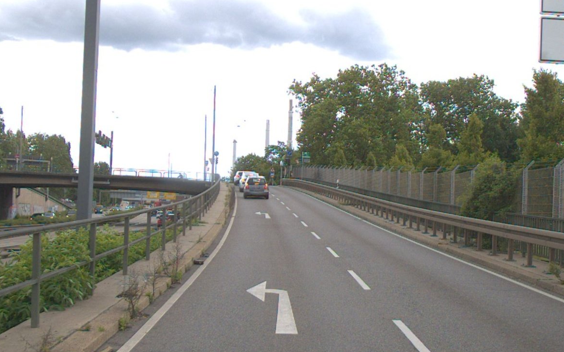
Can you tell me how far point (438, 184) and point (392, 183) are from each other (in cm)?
982

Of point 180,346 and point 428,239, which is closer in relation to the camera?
point 180,346

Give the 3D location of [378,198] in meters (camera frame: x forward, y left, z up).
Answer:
(37.14, -4.60, -1.02)

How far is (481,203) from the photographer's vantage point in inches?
848

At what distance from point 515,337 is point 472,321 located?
3.47 ft

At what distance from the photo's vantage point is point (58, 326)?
823 centimetres

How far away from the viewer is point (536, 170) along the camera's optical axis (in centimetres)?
2050

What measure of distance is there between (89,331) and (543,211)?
43.8 ft

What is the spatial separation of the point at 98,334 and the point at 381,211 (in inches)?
1150

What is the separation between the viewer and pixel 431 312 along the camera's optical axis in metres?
10.6

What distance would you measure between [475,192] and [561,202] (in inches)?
215

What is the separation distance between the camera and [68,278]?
31.8 ft

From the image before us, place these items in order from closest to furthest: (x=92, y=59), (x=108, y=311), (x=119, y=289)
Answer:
1. (x=108, y=311)
2. (x=119, y=289)
3. (x=92, y=59)

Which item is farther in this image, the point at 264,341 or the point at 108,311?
the point at 108,311

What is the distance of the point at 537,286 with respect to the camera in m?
13.8

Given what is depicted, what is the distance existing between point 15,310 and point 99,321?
1196 mm

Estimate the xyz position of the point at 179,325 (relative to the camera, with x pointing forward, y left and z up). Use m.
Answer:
(9.26, 1.22, -1.70)

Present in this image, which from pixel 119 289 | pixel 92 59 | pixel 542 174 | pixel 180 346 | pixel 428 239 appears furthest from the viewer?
pixel 428 239

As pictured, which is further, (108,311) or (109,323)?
(108,311)

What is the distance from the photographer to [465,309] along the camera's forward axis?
1085 centimetres

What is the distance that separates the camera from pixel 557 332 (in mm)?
9185

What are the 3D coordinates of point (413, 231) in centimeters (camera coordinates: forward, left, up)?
(2770, -472, -189)

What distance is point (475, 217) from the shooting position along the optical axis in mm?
23154
